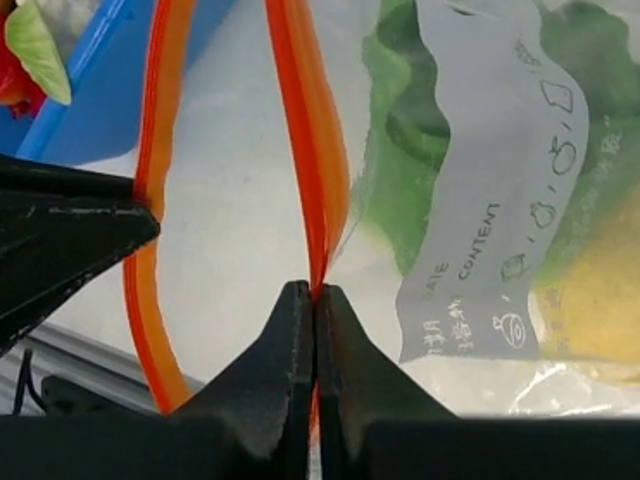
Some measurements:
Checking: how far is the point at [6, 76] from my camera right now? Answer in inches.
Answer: 19.4
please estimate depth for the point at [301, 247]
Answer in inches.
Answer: 18.9
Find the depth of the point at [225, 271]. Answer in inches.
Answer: 20.7
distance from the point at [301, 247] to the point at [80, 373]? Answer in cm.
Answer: 30.3
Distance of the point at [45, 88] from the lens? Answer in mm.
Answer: 413
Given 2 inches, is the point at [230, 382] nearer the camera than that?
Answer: no
